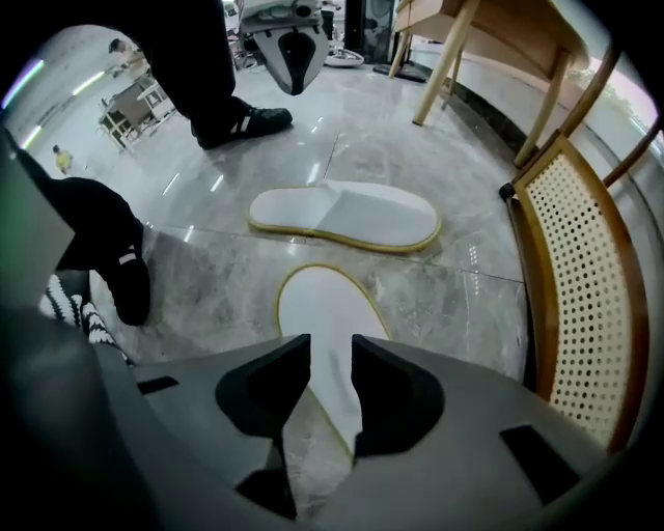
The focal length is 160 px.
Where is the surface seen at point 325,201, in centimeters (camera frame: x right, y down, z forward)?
(-1.1, -8.6, 21.5)

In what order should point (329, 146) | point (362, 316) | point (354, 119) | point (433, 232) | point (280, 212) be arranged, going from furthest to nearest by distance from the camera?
point (354, 119) > point (329, 146) > point (280, 212) > point (433, 232) > point (362, 316)

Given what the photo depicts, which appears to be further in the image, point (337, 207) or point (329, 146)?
point (329, 146)

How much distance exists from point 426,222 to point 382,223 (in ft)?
0.200

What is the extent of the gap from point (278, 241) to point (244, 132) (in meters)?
0.354

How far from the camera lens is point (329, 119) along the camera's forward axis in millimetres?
330

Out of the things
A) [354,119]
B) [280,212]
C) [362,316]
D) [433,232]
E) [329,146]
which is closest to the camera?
[362,316]

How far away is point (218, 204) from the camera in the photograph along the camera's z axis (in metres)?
0.238

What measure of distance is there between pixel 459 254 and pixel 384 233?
11.8cm

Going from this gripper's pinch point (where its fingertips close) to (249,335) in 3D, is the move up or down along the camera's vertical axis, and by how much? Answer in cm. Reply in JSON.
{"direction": "down", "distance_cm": 3.5}

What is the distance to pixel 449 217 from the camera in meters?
0.211

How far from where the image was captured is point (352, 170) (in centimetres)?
24.9

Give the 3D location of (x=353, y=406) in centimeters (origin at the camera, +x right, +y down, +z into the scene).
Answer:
(2.1, 15.0, 12.8)

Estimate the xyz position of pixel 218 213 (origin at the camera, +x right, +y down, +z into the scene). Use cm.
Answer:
(-20.0, -8.5, 23.1)

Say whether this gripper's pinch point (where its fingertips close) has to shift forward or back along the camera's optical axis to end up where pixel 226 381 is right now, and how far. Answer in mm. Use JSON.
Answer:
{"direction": "back", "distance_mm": 64}

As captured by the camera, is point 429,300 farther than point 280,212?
No

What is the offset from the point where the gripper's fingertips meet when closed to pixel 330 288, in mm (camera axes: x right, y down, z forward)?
(4, -24, 64)

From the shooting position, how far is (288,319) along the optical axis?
164 millimetres

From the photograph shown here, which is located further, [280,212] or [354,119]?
[354,119]

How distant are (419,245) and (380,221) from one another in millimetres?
59

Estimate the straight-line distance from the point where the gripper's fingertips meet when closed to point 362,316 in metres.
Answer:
0.065

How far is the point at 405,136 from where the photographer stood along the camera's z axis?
29.5 centimetres

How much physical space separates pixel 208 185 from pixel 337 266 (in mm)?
329

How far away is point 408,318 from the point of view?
0.165 metres

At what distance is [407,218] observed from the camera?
0.631ft

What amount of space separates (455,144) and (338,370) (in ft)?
1.821

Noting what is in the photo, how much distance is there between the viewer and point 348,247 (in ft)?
0.651
